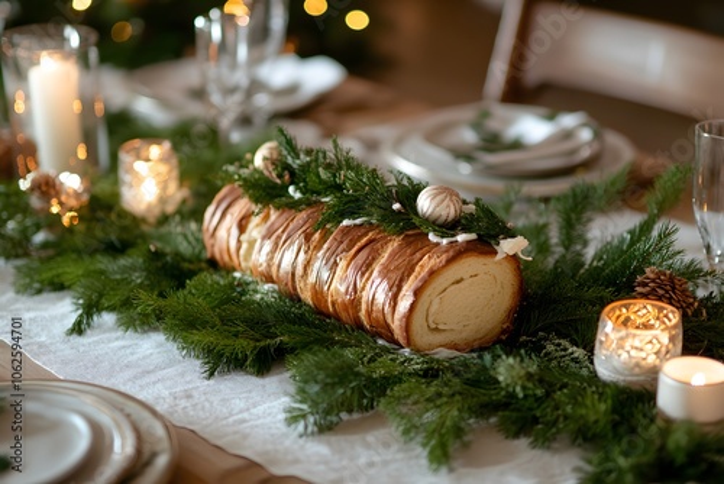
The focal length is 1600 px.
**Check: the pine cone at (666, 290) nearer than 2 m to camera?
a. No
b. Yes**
b.

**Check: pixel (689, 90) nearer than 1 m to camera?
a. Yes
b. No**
b.

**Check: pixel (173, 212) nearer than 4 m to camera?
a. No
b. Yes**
b.

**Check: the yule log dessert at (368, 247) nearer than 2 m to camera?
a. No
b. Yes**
b.

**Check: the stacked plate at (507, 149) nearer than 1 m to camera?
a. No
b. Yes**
a.

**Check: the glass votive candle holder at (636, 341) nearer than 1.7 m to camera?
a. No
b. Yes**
b.

